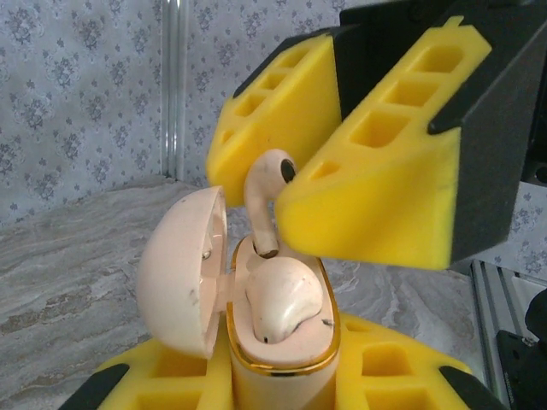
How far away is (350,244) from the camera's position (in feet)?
0.241

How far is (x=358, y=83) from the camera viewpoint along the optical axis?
124mm

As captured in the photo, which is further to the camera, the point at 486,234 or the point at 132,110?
the point at 132,110

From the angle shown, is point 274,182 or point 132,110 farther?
point 132,110

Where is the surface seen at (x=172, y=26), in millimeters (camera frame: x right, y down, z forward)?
(-233, -397, 735)

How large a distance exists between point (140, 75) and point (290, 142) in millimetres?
733

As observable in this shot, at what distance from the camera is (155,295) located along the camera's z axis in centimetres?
5.3

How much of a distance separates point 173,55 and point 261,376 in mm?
831

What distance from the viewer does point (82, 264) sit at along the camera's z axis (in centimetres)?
47.1

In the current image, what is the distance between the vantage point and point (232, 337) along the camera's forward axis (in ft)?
0.203

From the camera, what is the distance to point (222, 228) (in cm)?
9.0

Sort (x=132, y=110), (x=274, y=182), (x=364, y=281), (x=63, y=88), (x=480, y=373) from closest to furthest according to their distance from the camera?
1. (x=274, y=182)
2. (x=480, y=373)
3. (x=364, y=281)
4. (x=63, y=88)
5. (x=132, y=110)

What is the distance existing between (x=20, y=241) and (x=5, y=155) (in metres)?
0.142

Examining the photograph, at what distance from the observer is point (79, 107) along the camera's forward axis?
2.020 feet

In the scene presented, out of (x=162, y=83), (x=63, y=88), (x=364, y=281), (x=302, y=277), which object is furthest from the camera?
(x=162, y=83)

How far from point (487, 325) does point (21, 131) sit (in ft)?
2.539

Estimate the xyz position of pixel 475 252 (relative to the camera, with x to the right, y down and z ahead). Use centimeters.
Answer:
(4.9, 1.2, 8.3)

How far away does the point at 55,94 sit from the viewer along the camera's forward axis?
570 mm

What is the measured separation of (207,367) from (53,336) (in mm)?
391

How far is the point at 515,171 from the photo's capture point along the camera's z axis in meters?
0.079

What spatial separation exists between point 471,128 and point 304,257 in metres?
0.044

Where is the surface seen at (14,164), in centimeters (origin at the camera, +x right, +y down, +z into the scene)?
(-42.8, -6.7, 54.0)

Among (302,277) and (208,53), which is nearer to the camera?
(302,277)
